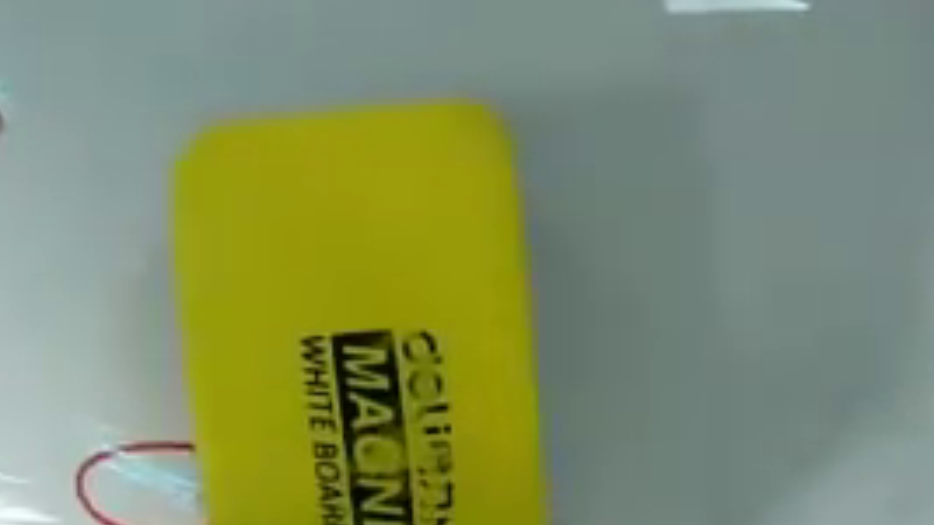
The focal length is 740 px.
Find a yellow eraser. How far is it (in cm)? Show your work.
Pixel: (351, 243)
Endpoints: (203, 477), (538, 443)
Size in pixels = sqrt((538 - 203)^2 + (477 - 443)^2) = 337 px
Real size ≈ 4.5 cm
Depth = focal length * real size / size in pixels = 740 * 4.5 / 337 = 9.9 cm
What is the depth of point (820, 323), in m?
0.127
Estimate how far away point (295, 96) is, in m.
0.133
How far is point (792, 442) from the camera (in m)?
0.124
